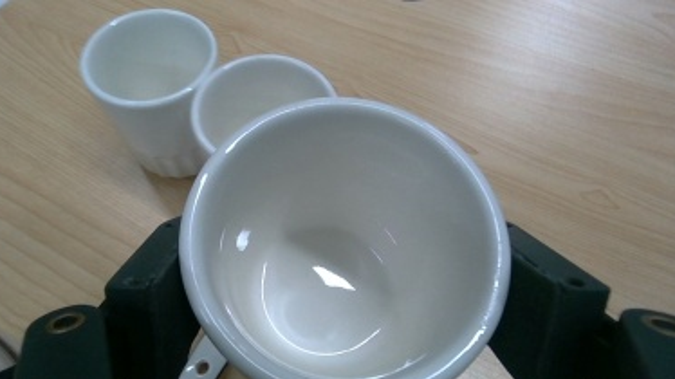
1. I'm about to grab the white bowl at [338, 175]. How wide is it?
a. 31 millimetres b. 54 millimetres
b.
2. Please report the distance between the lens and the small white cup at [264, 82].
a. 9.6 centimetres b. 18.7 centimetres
b.
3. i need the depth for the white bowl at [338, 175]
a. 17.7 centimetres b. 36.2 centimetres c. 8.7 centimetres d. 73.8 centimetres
c.
